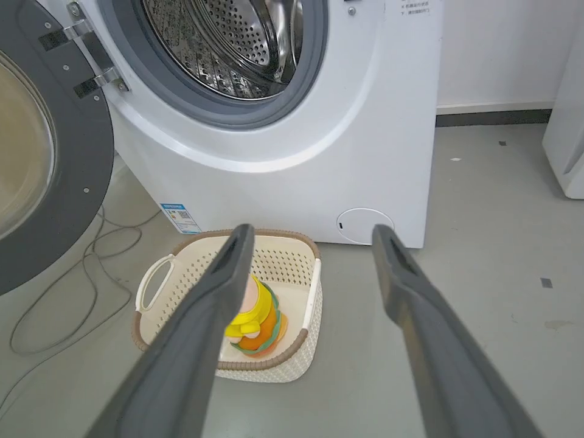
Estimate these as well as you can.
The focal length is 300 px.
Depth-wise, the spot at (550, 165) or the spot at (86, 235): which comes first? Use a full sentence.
From the camera's viewpoint, the closer of the spot at (550, 165) and the spot at (86, 235) is the spot at (550, 165).
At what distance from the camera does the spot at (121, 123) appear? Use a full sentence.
The range from the camera to the spot at (121, 123) is 0.567 m.
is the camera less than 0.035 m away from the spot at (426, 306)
No
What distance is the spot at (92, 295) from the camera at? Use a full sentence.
The range from the camera to the spot at (92, 295) is 0.772 m.
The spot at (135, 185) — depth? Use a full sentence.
Measured from the camera, the spot at (135, 185) is 1.121 m away.
